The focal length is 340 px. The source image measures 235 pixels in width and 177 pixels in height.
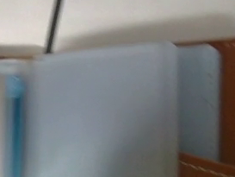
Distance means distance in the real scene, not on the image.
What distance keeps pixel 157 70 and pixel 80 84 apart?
0.092 ft

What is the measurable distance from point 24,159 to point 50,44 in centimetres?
5.0

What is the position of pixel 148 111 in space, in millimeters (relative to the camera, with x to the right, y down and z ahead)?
(10, 8, 114)

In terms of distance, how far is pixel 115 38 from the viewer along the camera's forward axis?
0.440 ft

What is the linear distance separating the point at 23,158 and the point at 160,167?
0.057m

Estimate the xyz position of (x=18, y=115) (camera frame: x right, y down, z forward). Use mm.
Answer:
(-40, 11, 133)

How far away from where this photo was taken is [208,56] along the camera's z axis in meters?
0.116

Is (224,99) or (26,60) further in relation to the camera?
(26,60)

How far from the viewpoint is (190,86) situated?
0.383 feet

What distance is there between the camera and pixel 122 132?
0.116 m

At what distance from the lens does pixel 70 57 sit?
0.412 ft

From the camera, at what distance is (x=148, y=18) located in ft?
0.426

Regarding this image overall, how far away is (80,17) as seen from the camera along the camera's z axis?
140 millimetres

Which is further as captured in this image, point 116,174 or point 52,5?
point 52,5

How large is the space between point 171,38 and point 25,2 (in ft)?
0.224

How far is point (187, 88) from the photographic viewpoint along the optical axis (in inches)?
4.61
